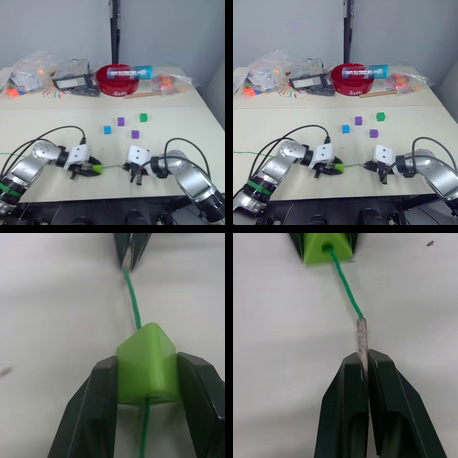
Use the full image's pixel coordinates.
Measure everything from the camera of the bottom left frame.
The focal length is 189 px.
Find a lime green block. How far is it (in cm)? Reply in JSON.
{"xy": [146, 364], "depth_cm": 7.9}
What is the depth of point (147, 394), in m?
0.07
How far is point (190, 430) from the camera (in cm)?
7.8
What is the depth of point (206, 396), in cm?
6.3
